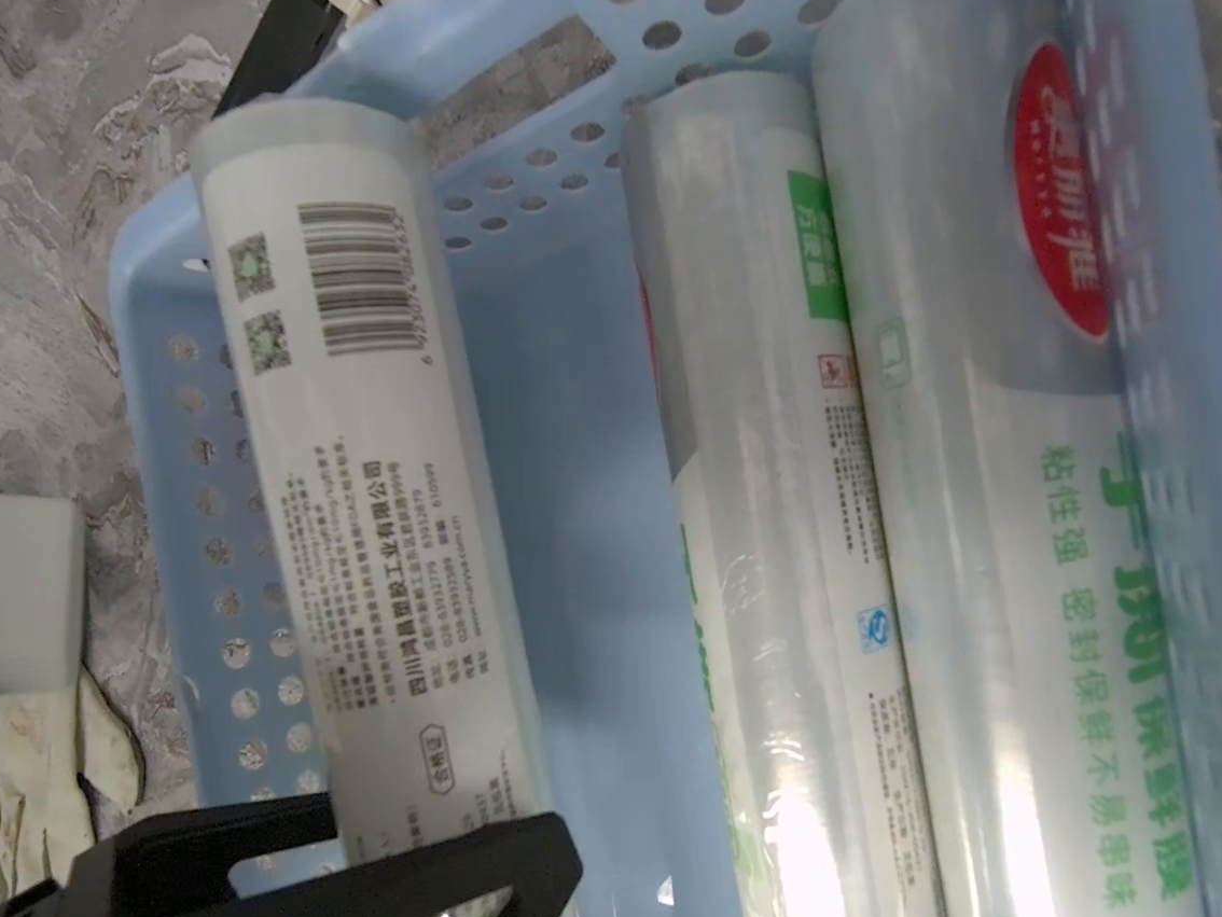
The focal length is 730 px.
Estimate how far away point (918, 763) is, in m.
0.167
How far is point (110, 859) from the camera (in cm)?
14.4
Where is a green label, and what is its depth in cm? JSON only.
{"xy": [808, 189], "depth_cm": 16.1}
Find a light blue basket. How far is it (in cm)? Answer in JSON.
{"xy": [542, 256], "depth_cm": 23.4}
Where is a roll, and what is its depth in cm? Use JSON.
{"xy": [736, 251], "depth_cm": 16.3}
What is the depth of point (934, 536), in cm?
14.8
